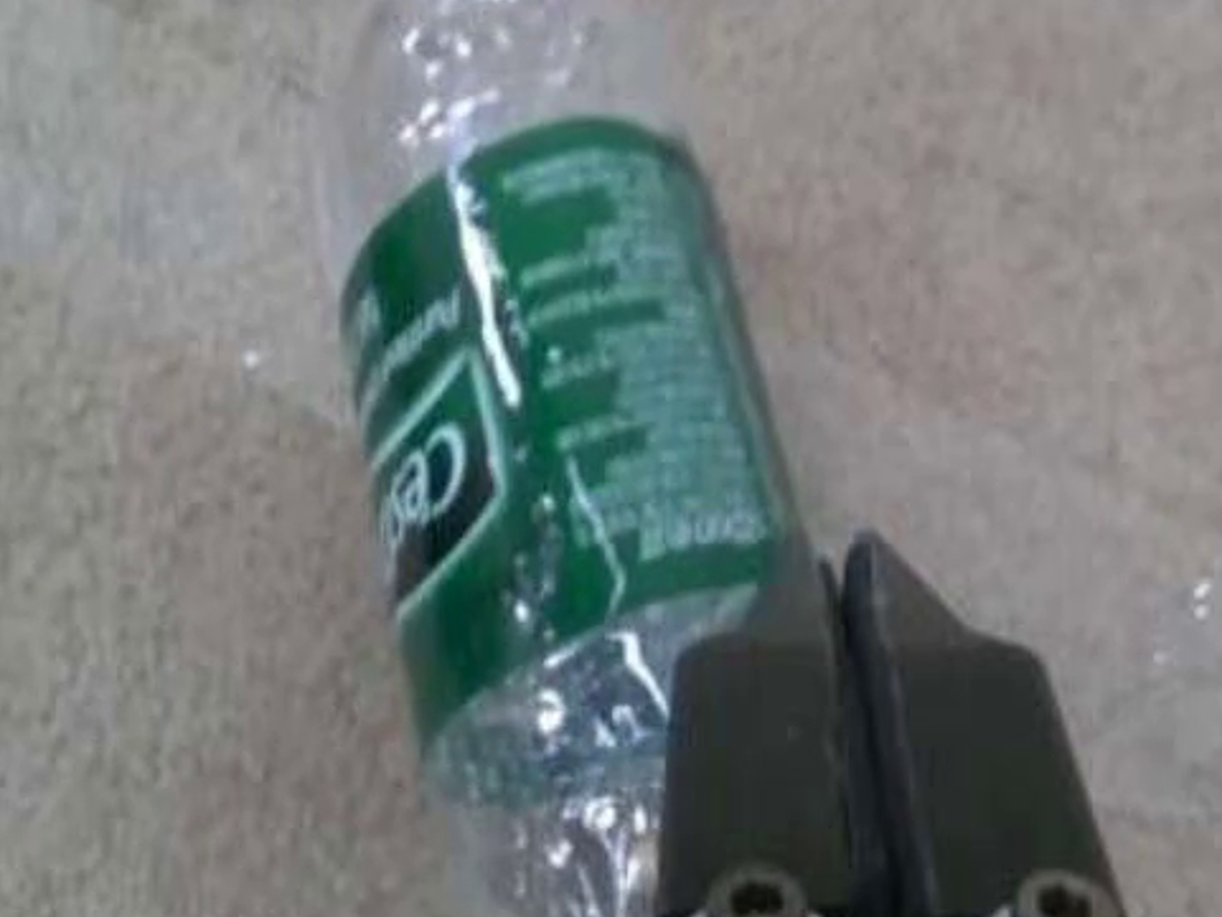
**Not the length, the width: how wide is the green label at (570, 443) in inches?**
2.2 inches.

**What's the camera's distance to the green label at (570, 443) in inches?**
6.5 inches.

